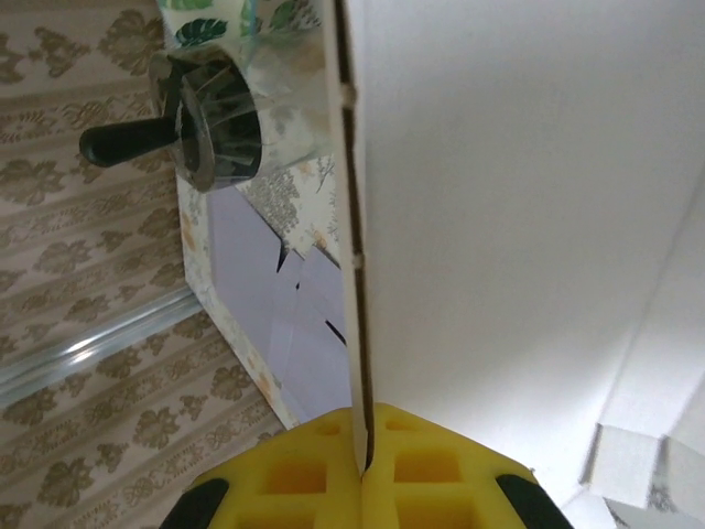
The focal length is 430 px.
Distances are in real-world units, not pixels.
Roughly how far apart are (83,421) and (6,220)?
0.36m

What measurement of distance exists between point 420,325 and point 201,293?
0.70 m

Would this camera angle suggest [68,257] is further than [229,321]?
No

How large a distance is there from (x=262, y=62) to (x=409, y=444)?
0.17m

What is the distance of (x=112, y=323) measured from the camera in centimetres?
74.6

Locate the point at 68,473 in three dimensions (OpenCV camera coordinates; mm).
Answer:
(-429, 313, 636)

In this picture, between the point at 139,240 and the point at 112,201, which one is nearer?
the point at 112,201

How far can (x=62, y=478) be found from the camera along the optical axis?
0.63 metres

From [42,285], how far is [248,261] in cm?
32.8

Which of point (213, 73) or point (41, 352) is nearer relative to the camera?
point (213, 73)

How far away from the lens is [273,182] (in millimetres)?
378

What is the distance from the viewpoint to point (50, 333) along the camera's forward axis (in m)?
0.67

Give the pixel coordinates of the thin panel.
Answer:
(529,222)

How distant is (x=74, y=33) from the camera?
38.9cm

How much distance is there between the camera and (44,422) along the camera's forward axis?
664 millimetres

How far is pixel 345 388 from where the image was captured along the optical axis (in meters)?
0.44

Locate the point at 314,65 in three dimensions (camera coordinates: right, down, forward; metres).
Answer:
(-0.019, -0.092, 0.200)

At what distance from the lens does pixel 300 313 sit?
0.45 meters
